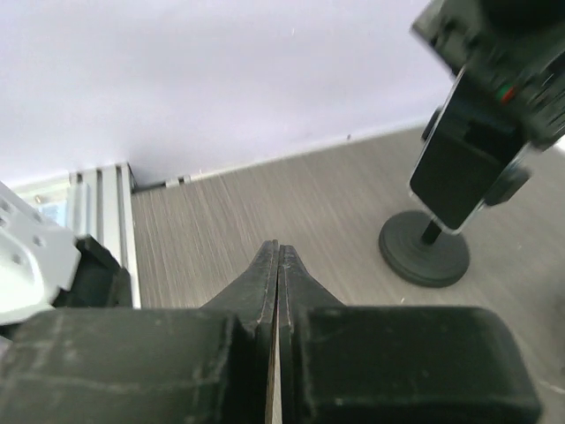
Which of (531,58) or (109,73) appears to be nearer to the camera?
(531,58)

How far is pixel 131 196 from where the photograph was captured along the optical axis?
0.52 m

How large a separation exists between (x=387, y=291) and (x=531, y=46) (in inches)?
11.74

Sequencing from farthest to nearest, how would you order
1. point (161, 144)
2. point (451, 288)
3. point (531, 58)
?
1. point (161, 144)
2. point (451, 288)
3. point (531, 58)

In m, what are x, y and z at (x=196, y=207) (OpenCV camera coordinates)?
(-0.128, -0.006, 0.505)

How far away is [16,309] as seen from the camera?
226 millimetres

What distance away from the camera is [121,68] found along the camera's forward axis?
1.521 feet

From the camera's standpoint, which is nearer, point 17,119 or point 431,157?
point 431,157

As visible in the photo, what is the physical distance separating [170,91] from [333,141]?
0.32m

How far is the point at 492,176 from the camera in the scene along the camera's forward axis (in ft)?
0.88

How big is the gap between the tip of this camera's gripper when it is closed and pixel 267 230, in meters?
0.33

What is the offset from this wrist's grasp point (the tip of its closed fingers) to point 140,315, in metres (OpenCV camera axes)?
(-0.011, -0.008, -0.116)

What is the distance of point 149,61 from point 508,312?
54.9 centimetres

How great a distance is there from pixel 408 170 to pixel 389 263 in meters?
0.20

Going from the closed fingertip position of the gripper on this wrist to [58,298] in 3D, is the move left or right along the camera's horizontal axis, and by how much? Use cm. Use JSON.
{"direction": "left", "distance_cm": 15.5}

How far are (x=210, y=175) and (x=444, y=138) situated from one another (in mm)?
370

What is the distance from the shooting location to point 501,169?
25.8cm

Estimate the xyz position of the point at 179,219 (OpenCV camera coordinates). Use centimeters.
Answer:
(-14.7, 1.1, 48.9)

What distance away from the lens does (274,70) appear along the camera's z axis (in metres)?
0.54

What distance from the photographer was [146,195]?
0.52 meters

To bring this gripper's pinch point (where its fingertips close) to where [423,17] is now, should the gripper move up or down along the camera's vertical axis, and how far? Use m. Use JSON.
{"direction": "up", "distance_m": 0.146}

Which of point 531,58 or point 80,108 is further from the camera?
point 80,108

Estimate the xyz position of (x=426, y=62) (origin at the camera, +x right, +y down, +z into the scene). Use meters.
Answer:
(0.264, -0.276, 0.634)

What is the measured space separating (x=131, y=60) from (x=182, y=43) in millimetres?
71

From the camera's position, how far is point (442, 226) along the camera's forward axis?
0.34m

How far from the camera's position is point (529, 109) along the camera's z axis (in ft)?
0.59

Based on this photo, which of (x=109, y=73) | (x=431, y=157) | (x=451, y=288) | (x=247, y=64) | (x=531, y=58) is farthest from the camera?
(x=247, y=64)
